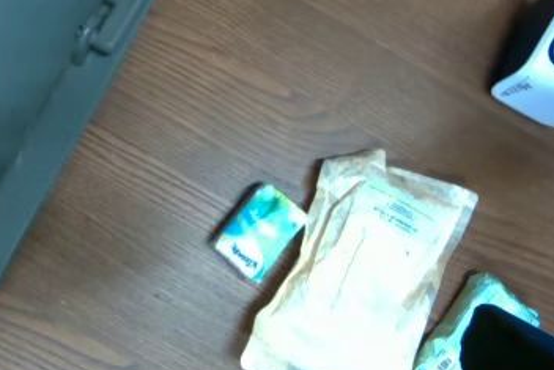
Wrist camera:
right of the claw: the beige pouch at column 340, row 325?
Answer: yep
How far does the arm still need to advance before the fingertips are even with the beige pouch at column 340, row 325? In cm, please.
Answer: 25.4 cm
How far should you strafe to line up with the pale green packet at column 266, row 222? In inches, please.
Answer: right: 1.8 in
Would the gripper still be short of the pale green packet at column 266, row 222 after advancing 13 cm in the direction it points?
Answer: yep
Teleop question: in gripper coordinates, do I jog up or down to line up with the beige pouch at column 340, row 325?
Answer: down
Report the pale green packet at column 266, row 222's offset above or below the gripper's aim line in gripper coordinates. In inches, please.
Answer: down: 7.1 in
